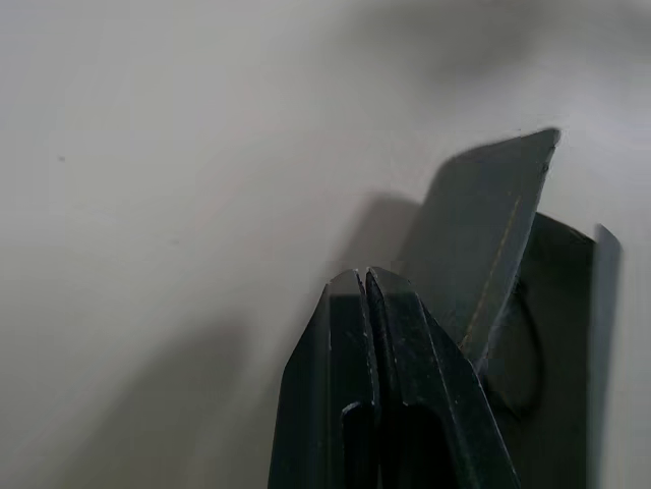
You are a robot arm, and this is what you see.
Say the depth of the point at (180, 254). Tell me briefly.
The point at (180, 254) is at a depth of 135 millimeters.

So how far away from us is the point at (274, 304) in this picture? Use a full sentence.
In camera coordinates, the point at (274, 304) has a depth of 131 millimeters.

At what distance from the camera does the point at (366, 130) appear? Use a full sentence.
The z-distance from the camera to the point at (366, 130) is 172 millimeters.

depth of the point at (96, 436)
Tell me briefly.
The depth at the point at (96, 436) is 107 millimeters.

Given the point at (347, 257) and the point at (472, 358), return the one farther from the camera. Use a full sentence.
When the point at (347, 257) and the point at (472, 358) are compared by camera distance, the farther is the point at (347, 257).

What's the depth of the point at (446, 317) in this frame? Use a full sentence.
The distance between the lens and the point at (446, 317) is 96 millimeters.

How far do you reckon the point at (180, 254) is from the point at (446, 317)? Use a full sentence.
Taking depth into account, the point at (180, 254) and the point at (446, 317) are 87 millimeters apart.

